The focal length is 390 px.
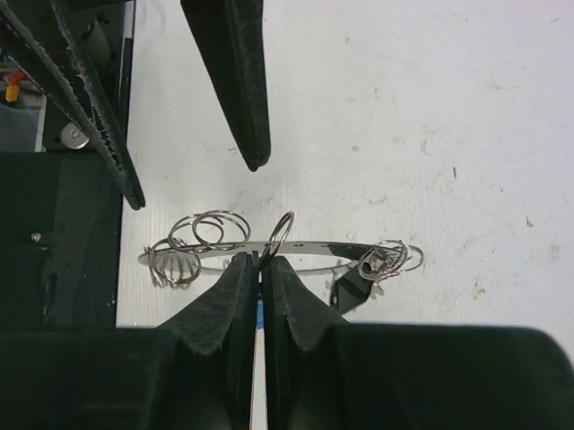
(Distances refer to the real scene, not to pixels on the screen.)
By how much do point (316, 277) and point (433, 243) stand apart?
12.6 centimetres

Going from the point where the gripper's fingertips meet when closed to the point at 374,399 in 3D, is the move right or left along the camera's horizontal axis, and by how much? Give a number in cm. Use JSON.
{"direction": "right", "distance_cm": 1.7}

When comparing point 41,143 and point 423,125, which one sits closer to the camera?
point 41,143

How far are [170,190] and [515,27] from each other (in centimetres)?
45.7

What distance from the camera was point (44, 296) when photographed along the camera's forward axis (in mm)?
343

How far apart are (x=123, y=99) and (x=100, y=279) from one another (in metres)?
0.19

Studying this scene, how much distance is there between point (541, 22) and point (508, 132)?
0.543ft

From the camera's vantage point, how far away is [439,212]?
41.1 centimetres

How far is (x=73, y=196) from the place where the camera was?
0.37 m

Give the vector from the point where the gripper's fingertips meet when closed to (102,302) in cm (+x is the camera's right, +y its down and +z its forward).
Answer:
(-15.9, 6.3, 20.0)

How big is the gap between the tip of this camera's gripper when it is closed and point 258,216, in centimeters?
23.9

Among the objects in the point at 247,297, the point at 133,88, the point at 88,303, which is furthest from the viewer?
the point at 133,88

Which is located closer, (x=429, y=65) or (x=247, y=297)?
(x=247, y=297)

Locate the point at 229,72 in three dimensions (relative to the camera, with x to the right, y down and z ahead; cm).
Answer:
(-1.8, -4.3, 11.7)

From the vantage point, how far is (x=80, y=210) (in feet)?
1.20

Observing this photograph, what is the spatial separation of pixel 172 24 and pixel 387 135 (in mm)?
270

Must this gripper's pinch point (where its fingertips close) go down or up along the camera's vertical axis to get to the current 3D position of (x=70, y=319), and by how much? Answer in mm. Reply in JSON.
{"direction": "down", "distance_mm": 77}

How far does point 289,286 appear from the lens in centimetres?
10.7

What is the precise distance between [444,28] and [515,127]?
14.5cm

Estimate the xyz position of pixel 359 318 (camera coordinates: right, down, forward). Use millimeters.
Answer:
(68, 98, 374)

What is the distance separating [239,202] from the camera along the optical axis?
0.39 metres

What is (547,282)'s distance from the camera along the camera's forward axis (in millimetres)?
406

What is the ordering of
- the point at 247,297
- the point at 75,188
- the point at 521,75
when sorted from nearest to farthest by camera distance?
1. the point at 247,297
2. the point at 75,188
3. the point at 521,75

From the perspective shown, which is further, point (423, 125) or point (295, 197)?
point (423, 125)

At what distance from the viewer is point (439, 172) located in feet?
1.39

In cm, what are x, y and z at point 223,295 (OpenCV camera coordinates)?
(-1.6, 2.0, 9.8)

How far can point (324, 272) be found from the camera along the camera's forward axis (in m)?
0.38
